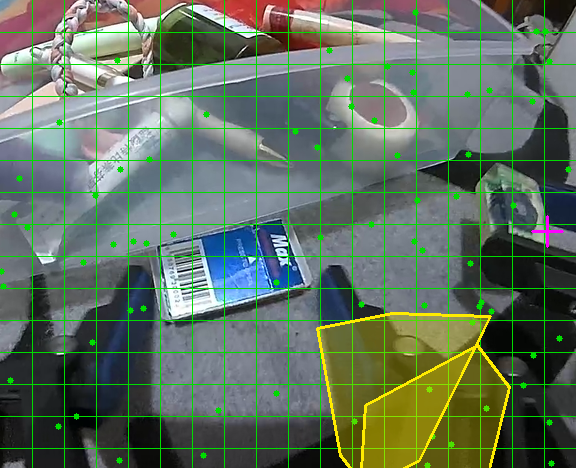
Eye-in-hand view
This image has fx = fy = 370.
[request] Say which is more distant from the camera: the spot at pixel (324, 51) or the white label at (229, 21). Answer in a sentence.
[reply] The white label at (229, 21) is further.
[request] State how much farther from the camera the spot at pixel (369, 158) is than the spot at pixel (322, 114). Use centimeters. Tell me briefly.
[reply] Approximately 3.4 centimetres.
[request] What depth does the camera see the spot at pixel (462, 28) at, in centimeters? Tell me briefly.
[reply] Estimated at 14.0 centimetres.
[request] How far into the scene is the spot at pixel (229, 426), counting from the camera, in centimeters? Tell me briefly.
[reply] 10.5 centimetres or so.
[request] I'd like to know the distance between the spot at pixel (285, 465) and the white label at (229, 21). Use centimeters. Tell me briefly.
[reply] 16.7 centimetres
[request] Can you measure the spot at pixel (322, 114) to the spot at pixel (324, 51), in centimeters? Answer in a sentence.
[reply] It's about 1.9 centimetres.
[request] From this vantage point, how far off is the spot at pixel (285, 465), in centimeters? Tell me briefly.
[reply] Maybe 10.0 centimetres.
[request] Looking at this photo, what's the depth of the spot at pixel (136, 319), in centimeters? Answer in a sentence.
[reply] It's 9.7 centimetres away.
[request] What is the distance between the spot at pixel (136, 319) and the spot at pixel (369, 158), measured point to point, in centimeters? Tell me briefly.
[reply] Around 9.6 centimetres.
